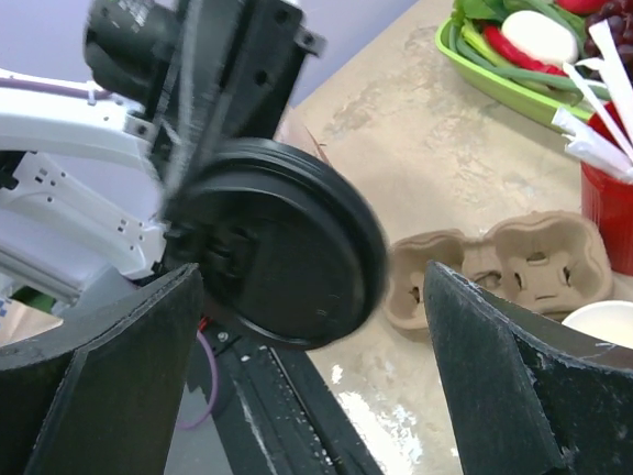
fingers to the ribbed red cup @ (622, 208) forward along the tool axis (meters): 0.15
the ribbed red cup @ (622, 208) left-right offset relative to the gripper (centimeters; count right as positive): 26
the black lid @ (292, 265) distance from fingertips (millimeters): 7
